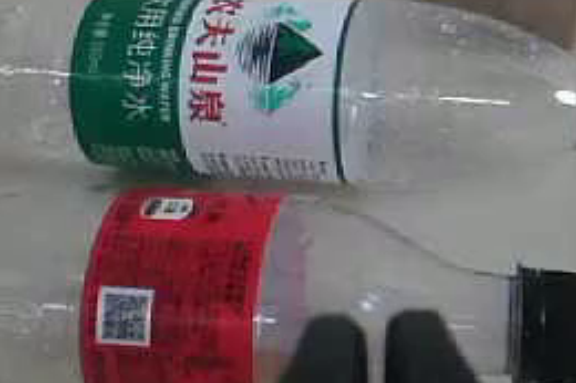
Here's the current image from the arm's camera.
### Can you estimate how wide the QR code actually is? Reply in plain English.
Roughly 15 mm.

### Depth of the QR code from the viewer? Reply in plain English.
Somewhere near 280 mm.

